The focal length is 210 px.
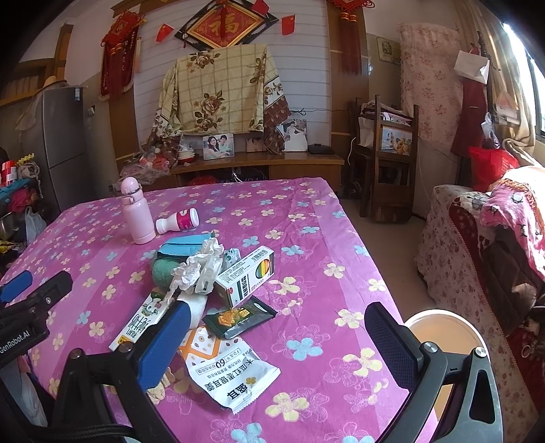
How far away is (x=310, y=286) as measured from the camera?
33.0cm

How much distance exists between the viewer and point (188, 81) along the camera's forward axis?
46.31 inches

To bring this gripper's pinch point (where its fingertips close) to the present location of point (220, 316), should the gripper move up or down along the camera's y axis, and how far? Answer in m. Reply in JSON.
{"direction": "down", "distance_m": 0.058}

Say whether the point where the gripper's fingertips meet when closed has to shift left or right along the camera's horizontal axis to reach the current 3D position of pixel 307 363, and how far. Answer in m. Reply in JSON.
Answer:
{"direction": "right", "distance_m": 0.036}

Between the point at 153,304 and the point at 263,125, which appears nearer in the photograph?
the point at 153,304

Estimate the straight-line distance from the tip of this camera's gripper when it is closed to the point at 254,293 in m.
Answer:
0.203

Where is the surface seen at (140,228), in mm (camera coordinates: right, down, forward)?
(-331, -29, 433)

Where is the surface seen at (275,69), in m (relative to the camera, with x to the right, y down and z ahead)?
(-0.004, -1.270, 1.167)

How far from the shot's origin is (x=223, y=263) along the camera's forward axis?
30.9cm

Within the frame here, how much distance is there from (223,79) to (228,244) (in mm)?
1465

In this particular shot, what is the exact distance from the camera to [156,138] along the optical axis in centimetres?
131.7

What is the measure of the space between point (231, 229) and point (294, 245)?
6.44 inches

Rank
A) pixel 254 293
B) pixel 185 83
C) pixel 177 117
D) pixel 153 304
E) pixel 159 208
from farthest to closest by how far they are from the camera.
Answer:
pixel 177 117 → pixel 185 83 → pixel 159 208 → pixel 254 293 → pixel 153 304

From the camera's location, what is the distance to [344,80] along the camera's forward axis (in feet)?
4.252

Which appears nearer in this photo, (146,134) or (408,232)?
(408,232)

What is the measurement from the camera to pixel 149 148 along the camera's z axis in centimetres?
134.5

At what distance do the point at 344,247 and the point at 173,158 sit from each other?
1491 millimetres

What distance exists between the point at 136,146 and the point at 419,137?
2.415 meters

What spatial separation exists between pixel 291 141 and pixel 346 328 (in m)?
1.610

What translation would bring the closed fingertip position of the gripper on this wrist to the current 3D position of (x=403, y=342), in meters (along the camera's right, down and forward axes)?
(0.051, 0.006, -0.062)

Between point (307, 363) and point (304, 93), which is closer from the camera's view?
point (307, 363)

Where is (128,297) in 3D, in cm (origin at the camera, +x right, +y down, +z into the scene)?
(-26.9, 10.4, 30.4)

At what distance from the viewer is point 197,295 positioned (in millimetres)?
267

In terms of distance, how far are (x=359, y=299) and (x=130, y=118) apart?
2182 mm

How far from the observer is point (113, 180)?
165.2cm

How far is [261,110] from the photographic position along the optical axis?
1273mm

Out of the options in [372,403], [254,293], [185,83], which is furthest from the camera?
[185,83]
